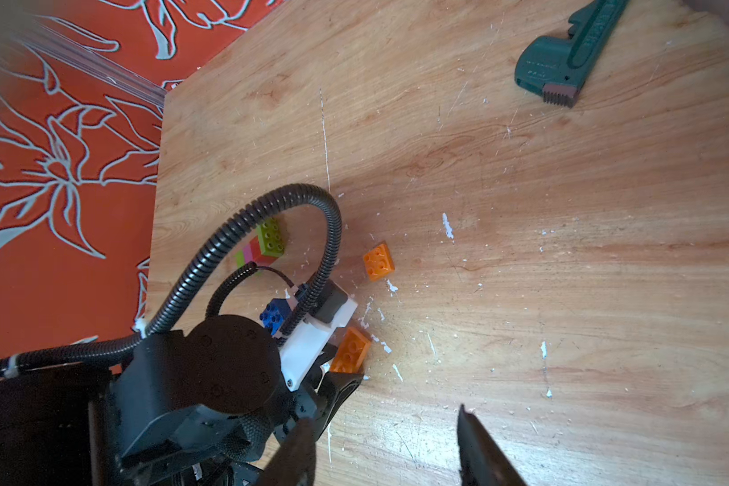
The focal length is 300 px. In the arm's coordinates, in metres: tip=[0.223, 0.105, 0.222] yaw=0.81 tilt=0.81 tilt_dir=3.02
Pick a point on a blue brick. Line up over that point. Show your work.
Blue brick: pixel (273, 315)
Going straight down, the gripper lands at: (512, 355)
Offset right in the picture ≈ -0.252 m
Offset up in the picture ≈ 0.032 m
Picture right, in the arm's axes = (cos(yaw), sin(yaw)) = (cos(0.81), sin(0.81)) = (0.689, 0.724)
Picture up, in the arm's axes = (-sin(yaw), cos(yaw)) = (-0.724, 0.689)
Move = offset right * picture right + offset up * picture up = -0.252 * (0.689, 0.724) + 0.032 * (-0.724, 0.689) = (-0.197, -0.160) m
Goal = tip + move = (0.223, 0.105) + (-0.197, -0.160) = (0.026, -0.055) m
Length of the move = sqrt((-0.197)^2 + (-0.160)^2) = 0.254 m
Lined up before the move (within 0.02 m)? 0.254 >= 0.02, so no
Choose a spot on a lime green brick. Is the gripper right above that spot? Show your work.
Lime green brick: pixel (271, 236)
Going straight down, the gripper lands at: (512, 355)
Offset right in the picture ≈ -0.321 m
Offset up in the picture ≈ 0.137 m
Picture right, in the arm's axes = (cos(yaw), sin(yaw)) = (cos(0.81), sin(0.81)) = (0.689, 0.724)
Picture up, in the arm's axes = (-sin(yaw), cos(yaw)) = (-0.724, 0.689)
Move = offset right * picture right + offset up * picture up = -0.321 * (0.689, 0.724) + 0.137 * (-0.724, 0.689) = (-0.320, -0.138) m
Goal = tip + move = (0.223, 0.105) + (-0.320, -0.138) = (-0.097, -0.033) m
Length of the move = sqrt((-0.320)^2 + (-0.138)^2) = 0.348 m
Lined up (within 0.02 m)? 0.348 >= 0.02, so no
